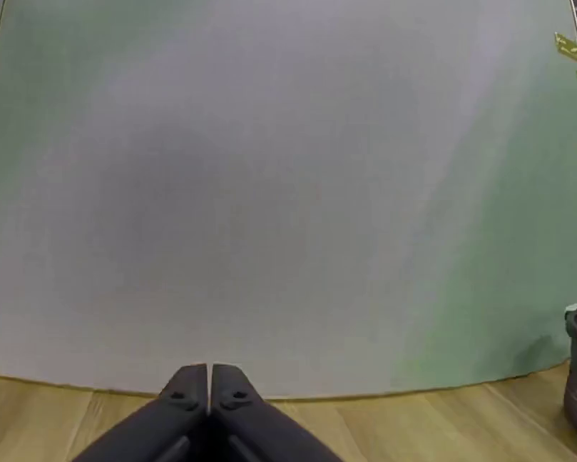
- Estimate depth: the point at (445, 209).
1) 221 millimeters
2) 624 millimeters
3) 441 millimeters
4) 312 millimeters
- 2
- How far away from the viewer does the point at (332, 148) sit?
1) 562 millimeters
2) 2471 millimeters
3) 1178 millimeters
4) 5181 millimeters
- 1
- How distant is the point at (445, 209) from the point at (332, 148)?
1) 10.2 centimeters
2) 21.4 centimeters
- 2
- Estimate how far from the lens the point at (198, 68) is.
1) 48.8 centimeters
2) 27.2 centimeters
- 1
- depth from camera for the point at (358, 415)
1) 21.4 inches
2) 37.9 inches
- 1
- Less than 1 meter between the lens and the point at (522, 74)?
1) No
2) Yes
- 2
